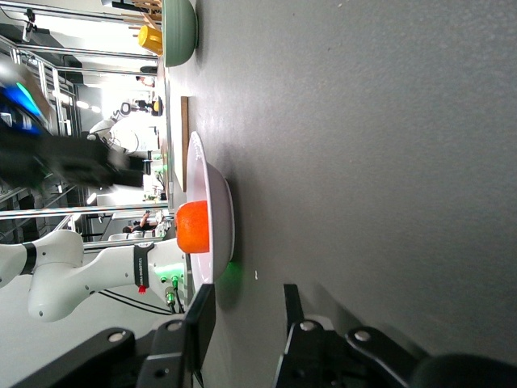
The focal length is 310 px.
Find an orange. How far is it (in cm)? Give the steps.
Pixel: (191, 218)
Edge pixels: (190, 202), (193, 252)
Size in the image = √((193 − 190)² + (252 − 202)²) = 50 px
Actual size ≈ 5.9 cm
Distance = focal length × actual size / size in the image = 310 × 5.9 / 50 = 36.6 cm
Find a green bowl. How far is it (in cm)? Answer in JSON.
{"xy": [178, 15], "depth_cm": 51.7}
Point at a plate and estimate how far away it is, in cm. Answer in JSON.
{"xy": [207, 185], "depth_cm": 29.8}
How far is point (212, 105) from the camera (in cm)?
44.0
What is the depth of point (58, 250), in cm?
80.4
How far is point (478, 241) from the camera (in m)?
0.085
